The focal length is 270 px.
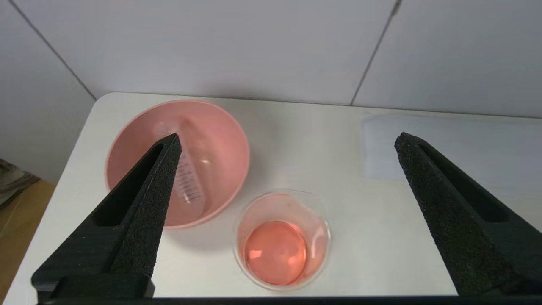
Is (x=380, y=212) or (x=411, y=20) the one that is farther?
(x=380, y=212)

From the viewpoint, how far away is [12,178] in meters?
1.047

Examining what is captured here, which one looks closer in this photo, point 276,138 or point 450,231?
point 450,231

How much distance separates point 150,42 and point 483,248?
36.0 centimetres

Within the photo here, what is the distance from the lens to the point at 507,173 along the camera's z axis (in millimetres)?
365

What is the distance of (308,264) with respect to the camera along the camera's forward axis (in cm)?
30.8

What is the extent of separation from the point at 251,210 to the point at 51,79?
35.2 centimetres

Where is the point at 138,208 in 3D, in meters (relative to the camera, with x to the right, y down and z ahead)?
(-0.037, 0.016, 0.078)

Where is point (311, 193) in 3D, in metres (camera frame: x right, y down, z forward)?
(0.055, 0.055, 0.350)

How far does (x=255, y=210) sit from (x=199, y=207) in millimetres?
68

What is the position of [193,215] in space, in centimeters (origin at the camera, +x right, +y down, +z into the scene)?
(-8.9, 7.7, 32.4)

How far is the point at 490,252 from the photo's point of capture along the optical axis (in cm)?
6.8

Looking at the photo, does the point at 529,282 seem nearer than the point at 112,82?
Yes

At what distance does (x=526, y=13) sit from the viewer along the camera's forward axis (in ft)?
0.895

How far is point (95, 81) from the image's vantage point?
0.395 metres

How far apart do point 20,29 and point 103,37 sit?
0.304ft

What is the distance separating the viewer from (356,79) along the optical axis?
370 mm

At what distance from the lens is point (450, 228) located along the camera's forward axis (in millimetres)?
84

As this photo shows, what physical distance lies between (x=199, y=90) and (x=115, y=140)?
15.1 cm

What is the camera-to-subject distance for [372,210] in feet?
1.118

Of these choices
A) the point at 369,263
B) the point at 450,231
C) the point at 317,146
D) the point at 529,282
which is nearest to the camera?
the point at 529,282

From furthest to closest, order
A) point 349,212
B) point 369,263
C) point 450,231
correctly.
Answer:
point 349,212, point 369,263, point 450,231

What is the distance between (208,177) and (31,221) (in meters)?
1.118
